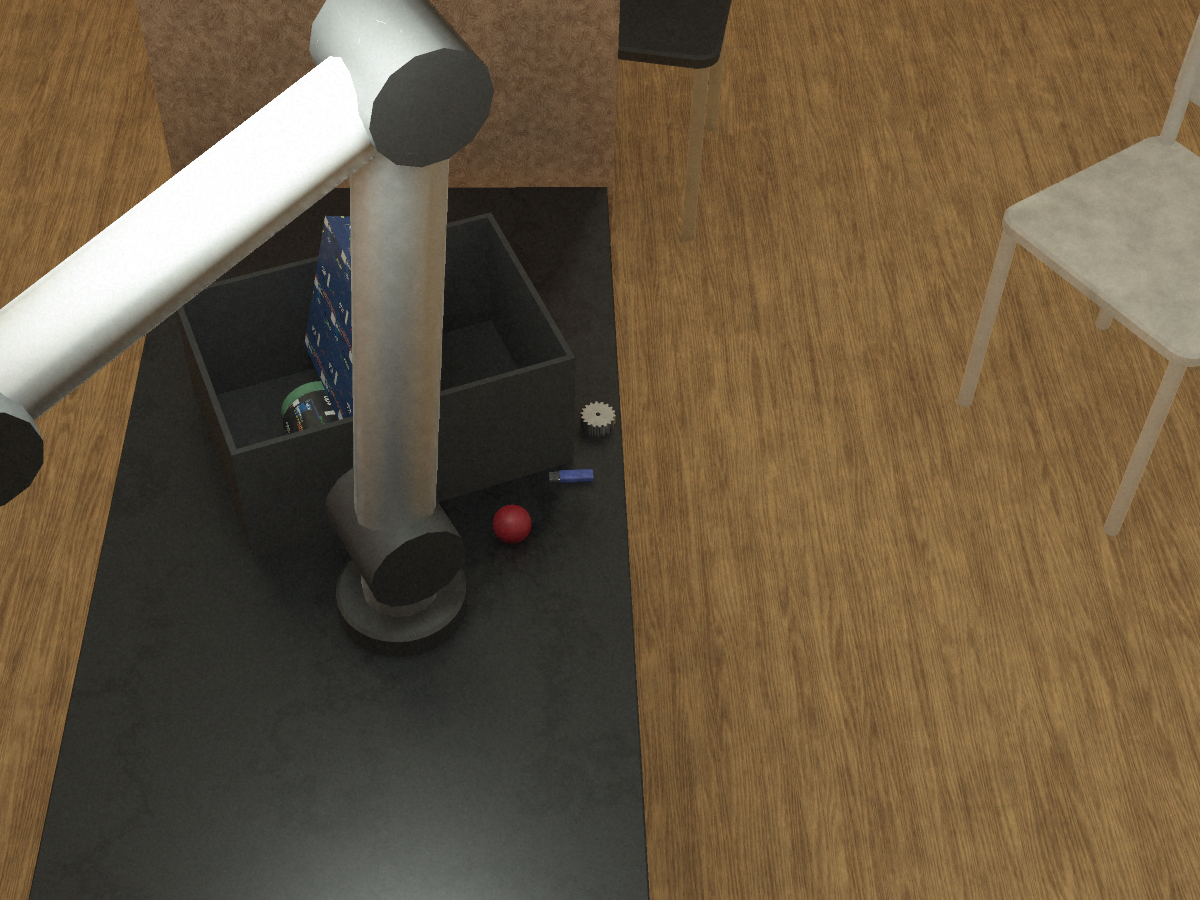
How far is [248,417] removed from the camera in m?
1.95

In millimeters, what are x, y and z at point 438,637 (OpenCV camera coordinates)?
(-169, 196, 1730)

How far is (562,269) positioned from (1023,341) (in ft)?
4.77

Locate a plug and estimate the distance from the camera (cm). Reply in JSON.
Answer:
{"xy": [571, 476], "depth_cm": 189.5}

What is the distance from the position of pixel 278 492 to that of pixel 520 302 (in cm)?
36.6

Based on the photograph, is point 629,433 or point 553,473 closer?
point 553,473

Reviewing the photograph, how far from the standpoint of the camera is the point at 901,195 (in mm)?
3582

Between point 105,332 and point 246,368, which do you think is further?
point 246,368

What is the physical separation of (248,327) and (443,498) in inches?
12.04

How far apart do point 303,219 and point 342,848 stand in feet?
3.04

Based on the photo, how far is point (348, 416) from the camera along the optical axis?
1.79m

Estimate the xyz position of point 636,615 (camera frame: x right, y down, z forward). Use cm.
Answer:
(6.2, 28.2, 282.3)

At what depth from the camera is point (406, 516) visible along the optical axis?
1.61 metres

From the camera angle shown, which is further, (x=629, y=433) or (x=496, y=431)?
(x=629, y=433)

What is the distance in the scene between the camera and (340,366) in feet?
5.96

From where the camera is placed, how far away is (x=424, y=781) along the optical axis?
1639 mm

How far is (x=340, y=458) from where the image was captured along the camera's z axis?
176.0 cm

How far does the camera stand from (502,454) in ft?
6.11
